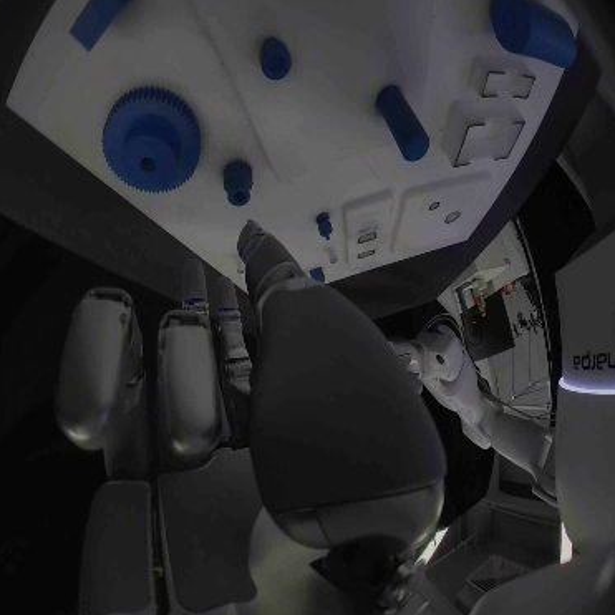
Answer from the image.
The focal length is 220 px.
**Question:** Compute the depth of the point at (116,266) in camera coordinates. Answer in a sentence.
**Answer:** The point at (116,266) has a depth from the camera of 0.194 metres.

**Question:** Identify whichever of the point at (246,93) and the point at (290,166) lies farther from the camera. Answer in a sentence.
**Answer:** Checking the point at (246,93) against the point at (290,166), the farther from the camera turns out to be the point at (290,166).

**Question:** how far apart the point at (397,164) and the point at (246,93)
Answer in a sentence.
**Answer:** The distance from the point at (397,164) to the point at (246,93) is 0.141 metres.

